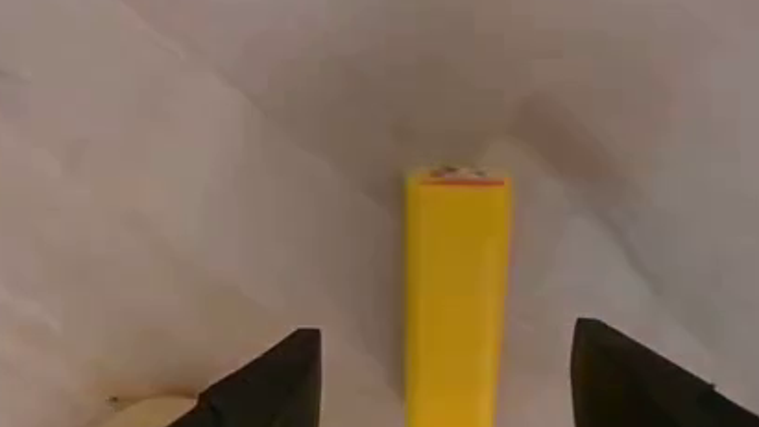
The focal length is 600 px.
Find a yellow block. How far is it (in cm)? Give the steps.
Location: (457, 198)
Edge pixels: (407, 305), (503, 305)
Size in pixels = 503 - 407 = 96 px
True size ~ 2.3 cm
Depth = focal length * true size / size in pixels = 600 * 2.3 / 96 = 14.4 cm
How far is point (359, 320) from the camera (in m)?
0.171
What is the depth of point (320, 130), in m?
0.150
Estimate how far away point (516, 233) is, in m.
0.156
